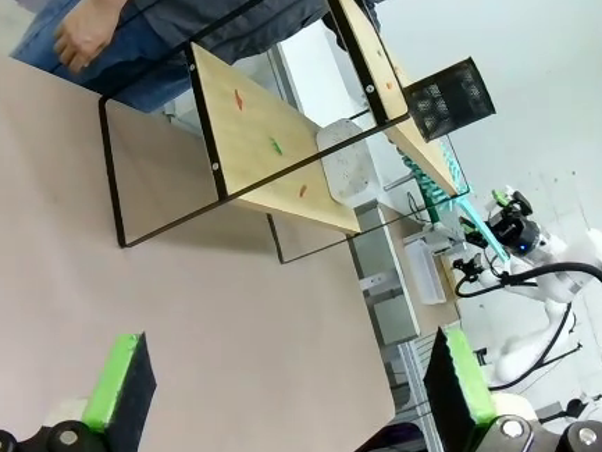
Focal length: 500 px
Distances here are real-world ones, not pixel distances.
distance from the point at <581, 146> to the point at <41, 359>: 4.159 meters
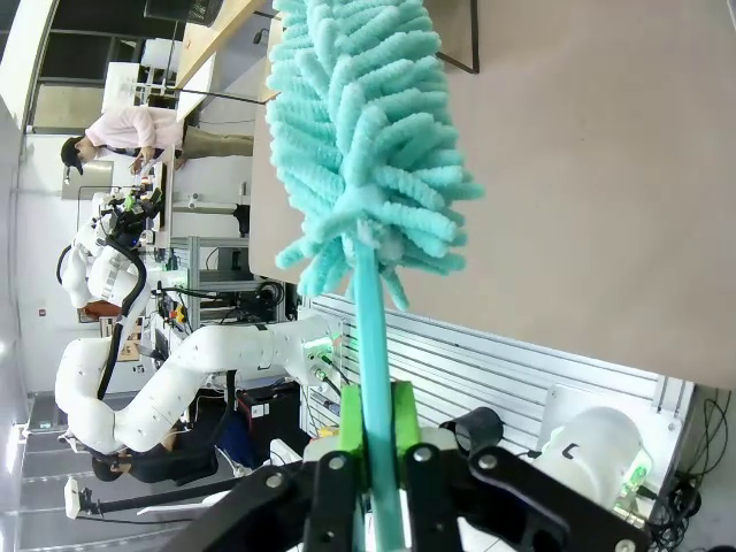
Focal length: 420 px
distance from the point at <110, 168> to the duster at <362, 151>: 4.737 meters
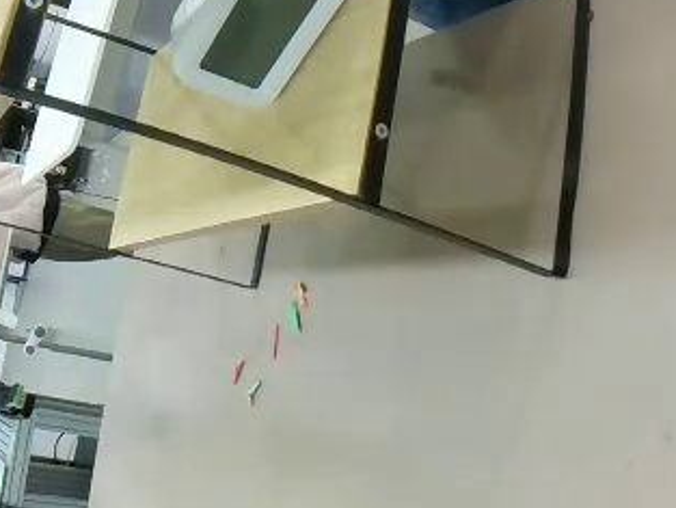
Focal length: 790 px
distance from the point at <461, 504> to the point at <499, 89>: 0.339 meters
